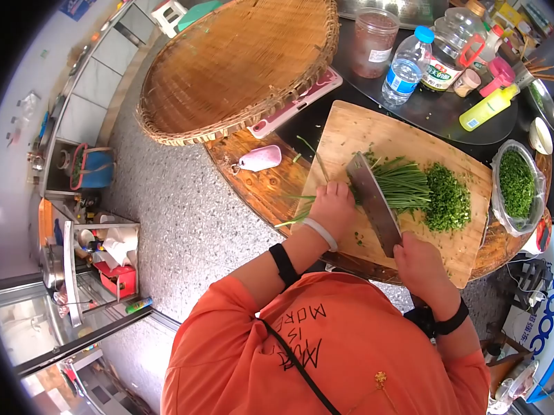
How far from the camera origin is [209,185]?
1397 mm

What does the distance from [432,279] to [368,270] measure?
189mm

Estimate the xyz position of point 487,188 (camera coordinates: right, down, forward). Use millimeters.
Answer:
(500, -58, 321)

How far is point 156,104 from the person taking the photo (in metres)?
0.489

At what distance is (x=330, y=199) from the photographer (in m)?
0.336

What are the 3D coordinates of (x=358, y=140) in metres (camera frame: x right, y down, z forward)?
(0.161, -0.138, 0.395)

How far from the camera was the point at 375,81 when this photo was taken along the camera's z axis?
1.341 feet

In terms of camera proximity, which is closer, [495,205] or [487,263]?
[495,205]

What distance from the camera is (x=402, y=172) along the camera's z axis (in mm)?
357

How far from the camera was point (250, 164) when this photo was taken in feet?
1.486

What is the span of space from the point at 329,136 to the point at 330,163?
0.060 m

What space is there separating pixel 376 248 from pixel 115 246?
1.695 m

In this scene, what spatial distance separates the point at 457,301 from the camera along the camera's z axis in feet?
0.615

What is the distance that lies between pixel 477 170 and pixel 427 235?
0.217 metres

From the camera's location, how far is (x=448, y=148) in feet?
1.111

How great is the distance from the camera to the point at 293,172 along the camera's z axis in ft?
1.473

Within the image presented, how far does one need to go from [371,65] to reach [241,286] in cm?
50.9

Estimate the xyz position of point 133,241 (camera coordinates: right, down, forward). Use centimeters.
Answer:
(-118.7, 24.7, 143.4)

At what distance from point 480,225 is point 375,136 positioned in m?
0.334
